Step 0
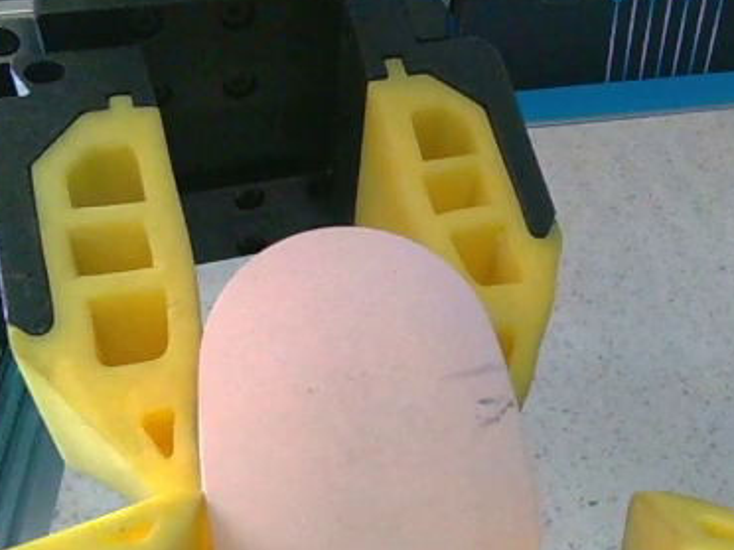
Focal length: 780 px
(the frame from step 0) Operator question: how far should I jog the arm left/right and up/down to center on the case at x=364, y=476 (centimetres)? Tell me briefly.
About 0.7 cm to the left and 1.0 cm up.
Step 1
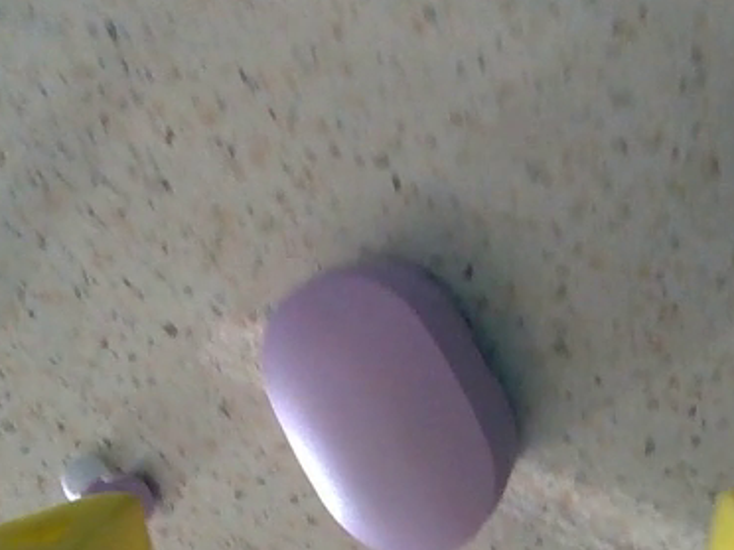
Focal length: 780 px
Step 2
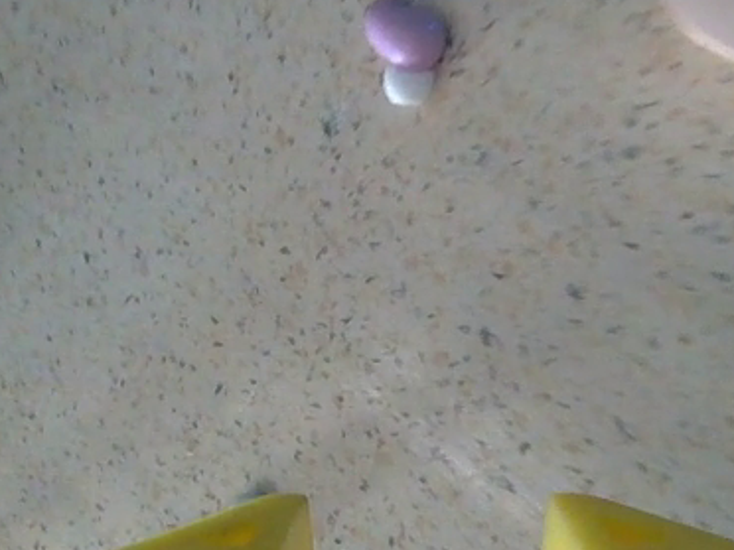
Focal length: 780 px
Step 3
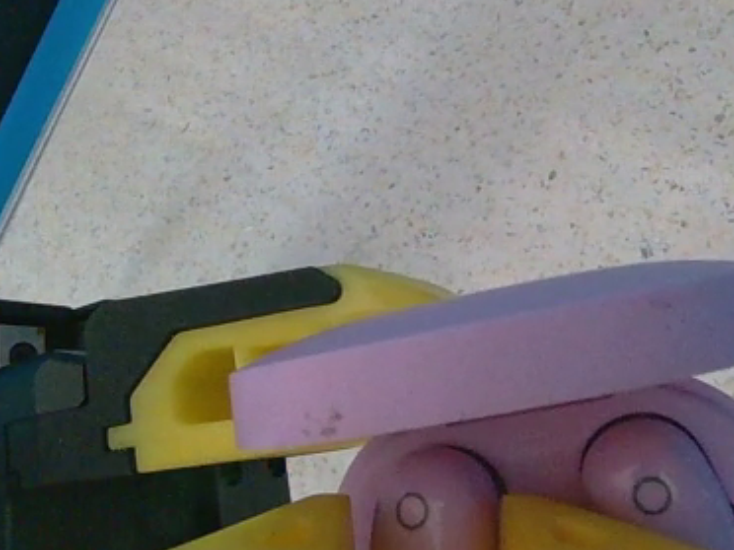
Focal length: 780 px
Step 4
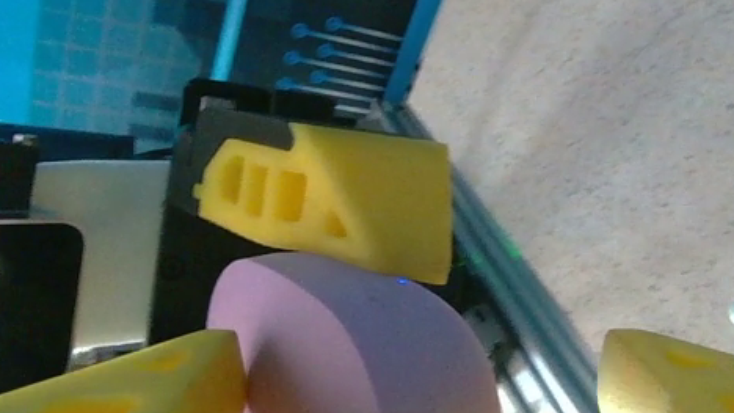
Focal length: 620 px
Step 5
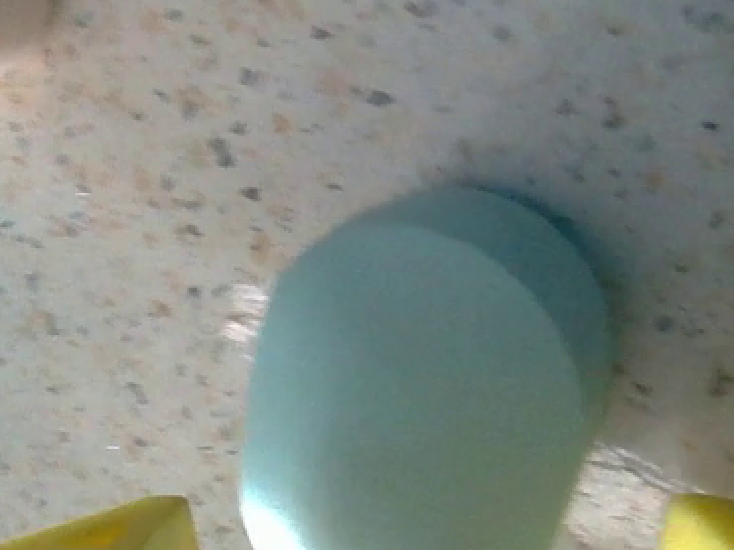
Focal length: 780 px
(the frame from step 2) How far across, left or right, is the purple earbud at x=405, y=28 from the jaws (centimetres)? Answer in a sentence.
It comes to 0.4 cm to the left.
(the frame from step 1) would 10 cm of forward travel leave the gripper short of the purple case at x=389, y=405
no
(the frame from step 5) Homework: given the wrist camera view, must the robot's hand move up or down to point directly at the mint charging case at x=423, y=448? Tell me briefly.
In the picture, up.
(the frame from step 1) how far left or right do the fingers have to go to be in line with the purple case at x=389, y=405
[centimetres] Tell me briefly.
Looks like 0.6 cm to the left.
